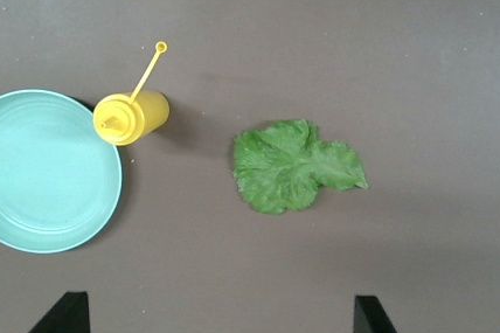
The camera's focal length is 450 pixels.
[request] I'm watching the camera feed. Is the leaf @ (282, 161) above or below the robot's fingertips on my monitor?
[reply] Above
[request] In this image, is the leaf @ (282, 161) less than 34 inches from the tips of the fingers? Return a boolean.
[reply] True
